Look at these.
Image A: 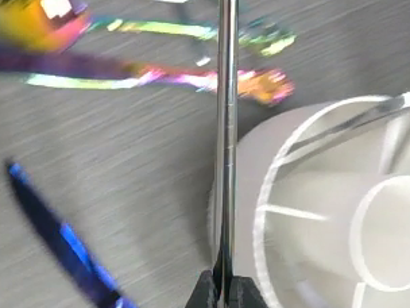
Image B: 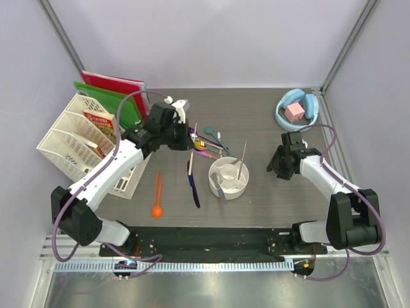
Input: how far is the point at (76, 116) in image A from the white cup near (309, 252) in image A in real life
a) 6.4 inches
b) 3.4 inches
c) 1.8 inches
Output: a
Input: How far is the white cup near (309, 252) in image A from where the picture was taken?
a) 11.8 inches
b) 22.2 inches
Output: a
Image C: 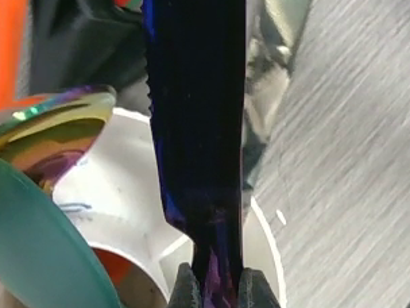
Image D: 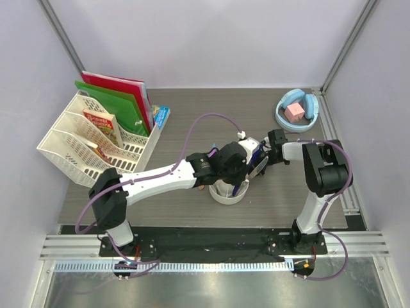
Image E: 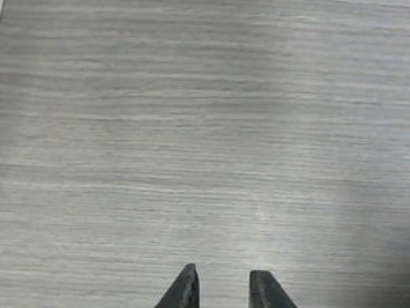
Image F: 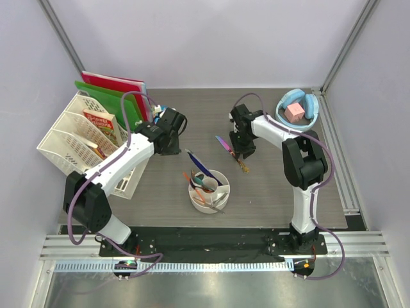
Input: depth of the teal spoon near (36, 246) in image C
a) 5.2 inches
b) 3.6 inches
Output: a
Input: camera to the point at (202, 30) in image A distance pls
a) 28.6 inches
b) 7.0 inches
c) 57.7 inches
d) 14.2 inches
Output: d
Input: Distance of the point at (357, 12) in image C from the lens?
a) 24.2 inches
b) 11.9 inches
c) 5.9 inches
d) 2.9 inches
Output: b
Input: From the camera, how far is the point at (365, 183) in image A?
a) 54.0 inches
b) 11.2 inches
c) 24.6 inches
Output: b
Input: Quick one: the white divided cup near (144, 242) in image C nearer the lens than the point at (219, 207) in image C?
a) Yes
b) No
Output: b
